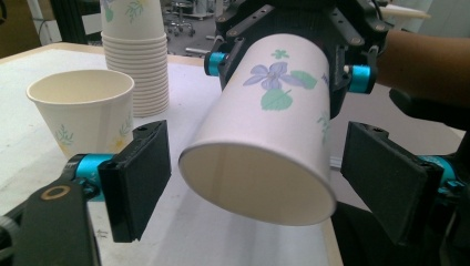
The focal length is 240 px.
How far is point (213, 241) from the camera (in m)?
0.176
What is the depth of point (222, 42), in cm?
16.7
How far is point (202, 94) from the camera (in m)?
0.384
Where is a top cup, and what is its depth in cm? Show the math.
Location: (131, 17)
Opposite edges: (102, 19), (162, 19)
Size in pixels = 162 - 102 = 60 px
Real size: about 6.2 cm
Distance = focal length * real size / size in pixels = 240 * 6.2 / 60 = 24.8 cm
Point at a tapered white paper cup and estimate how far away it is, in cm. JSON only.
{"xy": [255, 157], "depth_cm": 8.3}
